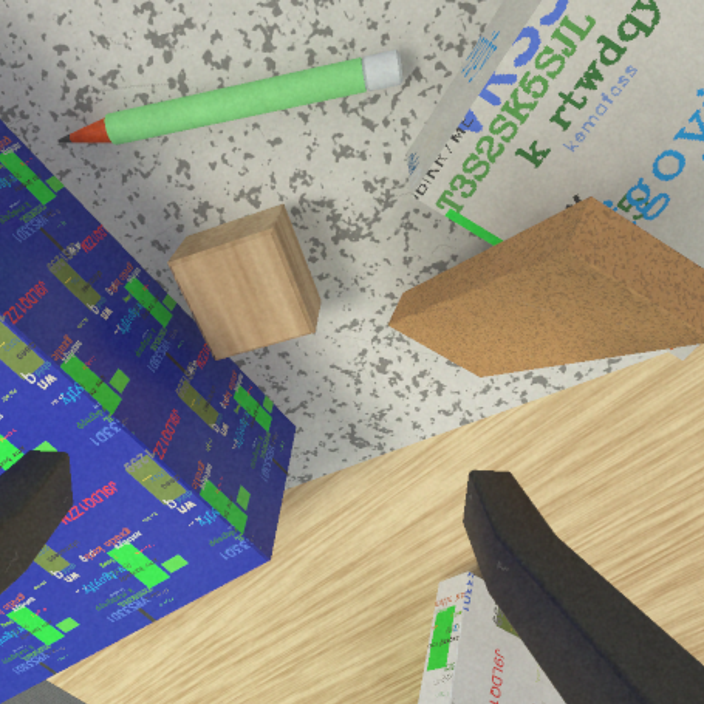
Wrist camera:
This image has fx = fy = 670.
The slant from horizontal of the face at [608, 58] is 0 degrees.
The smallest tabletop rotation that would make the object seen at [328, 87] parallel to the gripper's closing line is 14 degrees.
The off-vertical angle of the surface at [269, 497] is 0 degrees.
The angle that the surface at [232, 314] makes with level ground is 0 degrees.
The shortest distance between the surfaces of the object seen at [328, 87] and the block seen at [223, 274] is 3.2 centimeters.
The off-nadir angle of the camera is 29 degrees.
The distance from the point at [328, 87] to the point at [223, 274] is 7.0 centimeters.
